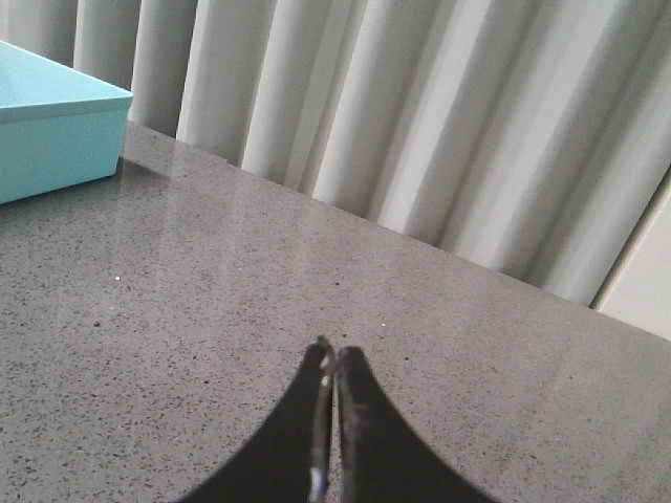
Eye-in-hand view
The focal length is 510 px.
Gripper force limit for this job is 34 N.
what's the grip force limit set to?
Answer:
The grip force limit is 34 N.
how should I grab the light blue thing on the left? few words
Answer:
Gently, by its rim
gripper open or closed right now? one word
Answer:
Closed
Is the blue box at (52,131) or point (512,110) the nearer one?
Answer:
the blue box at (52,131)
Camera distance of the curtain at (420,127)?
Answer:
roughly 67.8 cm
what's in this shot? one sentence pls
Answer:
A speckled grey surface with a pale pleated, curtain-like backdrop behind it, a light blue box-like object at the left edge, and dark gripper fingers at the bottom.
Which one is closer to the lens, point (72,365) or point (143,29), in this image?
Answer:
point (72,365)
